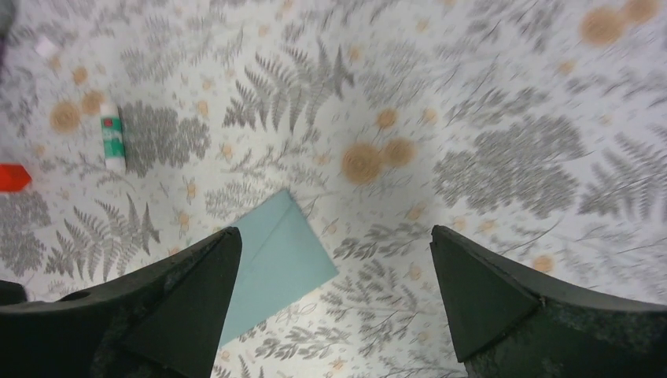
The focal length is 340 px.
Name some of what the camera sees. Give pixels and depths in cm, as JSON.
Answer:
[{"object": "green label", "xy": [112, 142], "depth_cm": 38.5}]

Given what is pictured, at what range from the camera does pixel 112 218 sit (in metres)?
0.403

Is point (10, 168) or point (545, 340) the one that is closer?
point (545, 340)

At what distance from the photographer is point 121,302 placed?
0.071m

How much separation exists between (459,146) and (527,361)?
30.9 centimetres

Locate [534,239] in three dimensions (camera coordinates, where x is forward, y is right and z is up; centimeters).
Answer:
(34.8, 20.4, -4.7)

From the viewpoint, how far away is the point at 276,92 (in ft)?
1.253

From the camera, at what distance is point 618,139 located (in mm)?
340

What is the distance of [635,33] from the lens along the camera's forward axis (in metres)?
0.340

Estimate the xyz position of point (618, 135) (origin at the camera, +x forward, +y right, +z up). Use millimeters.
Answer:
(340, 285, 59)

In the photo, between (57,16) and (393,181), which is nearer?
(393,181)

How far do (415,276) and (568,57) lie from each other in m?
0.276

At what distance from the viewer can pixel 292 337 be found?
1.232 feet

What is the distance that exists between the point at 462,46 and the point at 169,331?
1.236 ft

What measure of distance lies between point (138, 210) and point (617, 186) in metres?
0.521

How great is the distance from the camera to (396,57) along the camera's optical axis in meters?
0.367

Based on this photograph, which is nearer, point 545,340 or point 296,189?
point 545,340

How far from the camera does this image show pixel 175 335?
0.091m
